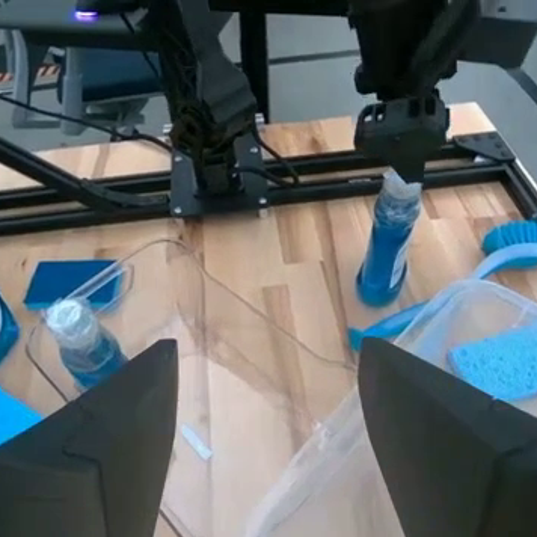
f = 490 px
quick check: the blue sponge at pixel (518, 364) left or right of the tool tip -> right
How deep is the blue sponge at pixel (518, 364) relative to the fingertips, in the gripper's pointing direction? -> about 11.7 in
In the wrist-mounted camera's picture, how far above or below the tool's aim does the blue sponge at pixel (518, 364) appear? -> down by 7.0 in
